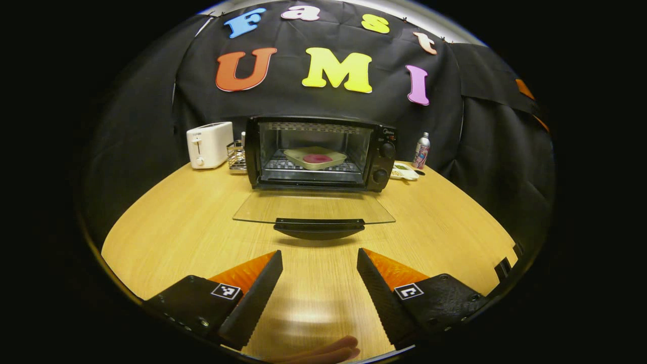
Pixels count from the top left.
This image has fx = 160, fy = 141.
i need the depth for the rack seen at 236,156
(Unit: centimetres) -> About 44.0 centimetres from the camera.
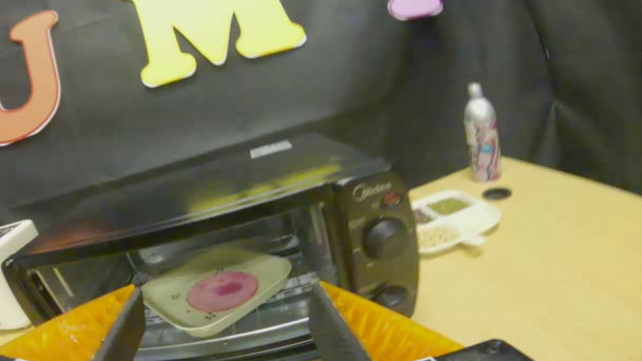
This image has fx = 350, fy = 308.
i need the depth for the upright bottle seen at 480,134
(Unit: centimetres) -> About 58.5 centimetres from the camera.
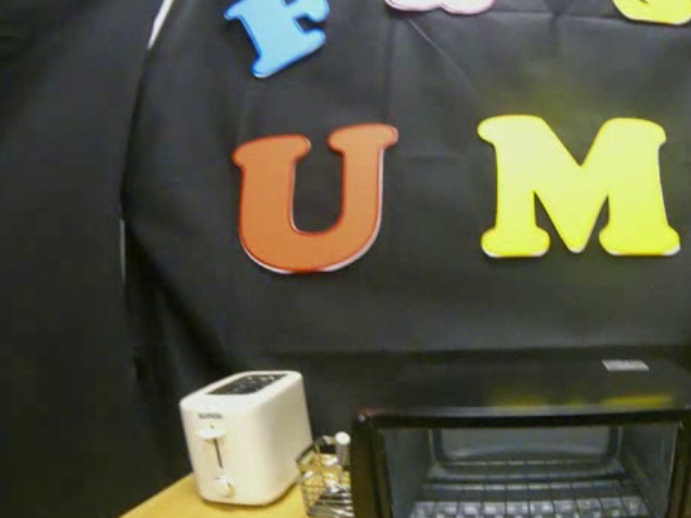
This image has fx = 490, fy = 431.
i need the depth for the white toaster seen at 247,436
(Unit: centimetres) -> About 52.8 centimetres from the camera.
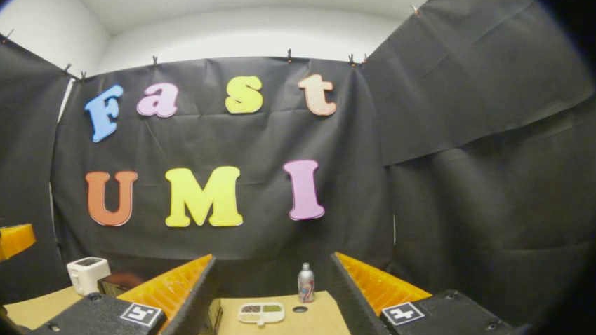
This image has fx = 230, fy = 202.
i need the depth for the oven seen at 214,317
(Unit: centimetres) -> About 50.9 centimetres from the camera.
